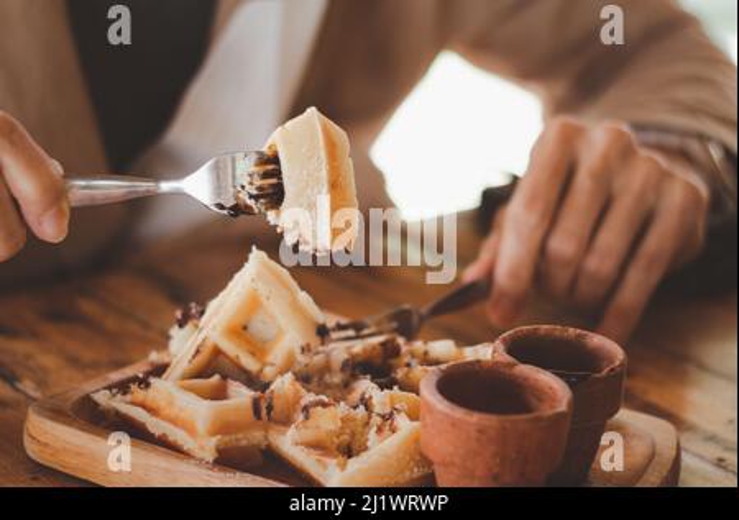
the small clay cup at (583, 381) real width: 2.1 in
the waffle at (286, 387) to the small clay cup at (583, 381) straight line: 5.6 in
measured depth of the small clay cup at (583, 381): 23.7 in
